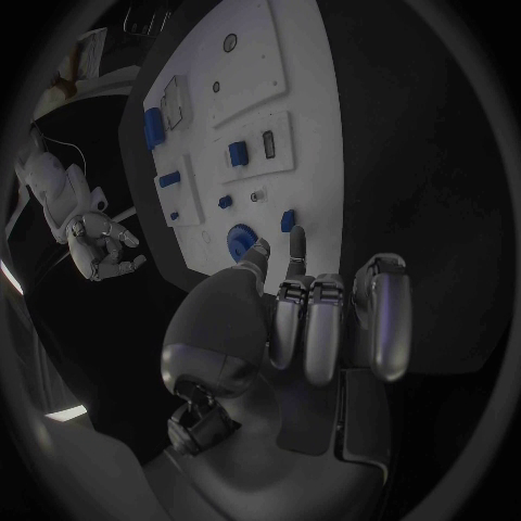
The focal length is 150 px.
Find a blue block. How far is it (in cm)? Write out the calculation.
Position in the image: (238, 151)
Endpoints: (236, 142), (240, 165)
Apparent size = √((240 - 236)² + (165 - 142)²) = 23 px
Physical size ≈ 2.3 cm
Depth = focal length × physical size / apparent size = 150 × 2.3 / 23 = 15.0 cm
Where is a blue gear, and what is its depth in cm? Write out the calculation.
Position in the image: (241, 238)
Endpoints: (229, 250), (250, 229)
Apparent size = √((250 - 229)² + (250 - 229)²) = 30 px
Physical size ≈ 4.8 cm
Depth = focal length × physical size / apparent size = 150 × 4.8 / 30 = 24.0 cm
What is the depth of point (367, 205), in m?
0.134
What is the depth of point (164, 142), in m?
0.235
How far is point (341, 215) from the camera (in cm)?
15.0
